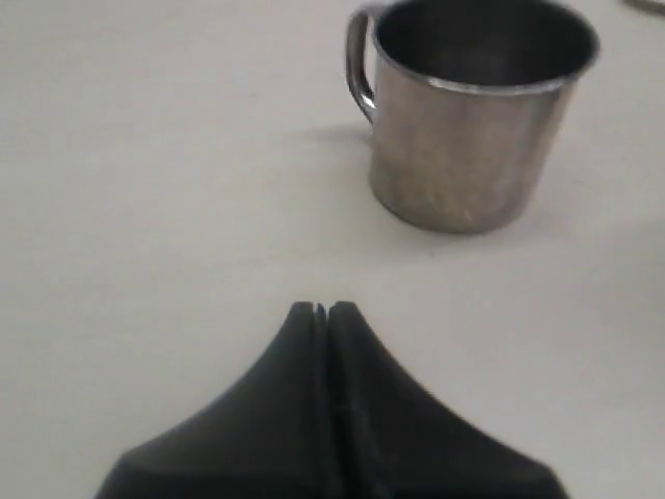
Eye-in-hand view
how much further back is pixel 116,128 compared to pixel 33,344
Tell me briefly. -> Looks like 0.092 m.
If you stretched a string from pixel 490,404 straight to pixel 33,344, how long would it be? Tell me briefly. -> About 0.170 m apart.
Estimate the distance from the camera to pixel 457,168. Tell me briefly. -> 0.196 m from the camera.
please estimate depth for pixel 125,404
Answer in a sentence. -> The depth is 0.179 m.
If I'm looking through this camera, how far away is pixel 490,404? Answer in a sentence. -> It's 0.173 m away.
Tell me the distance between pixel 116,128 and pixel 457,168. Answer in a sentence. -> It comes to 0.196 m.
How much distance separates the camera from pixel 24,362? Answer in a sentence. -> It's 0.192 m away.
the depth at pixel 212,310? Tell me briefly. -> Roughly 0.204 m.
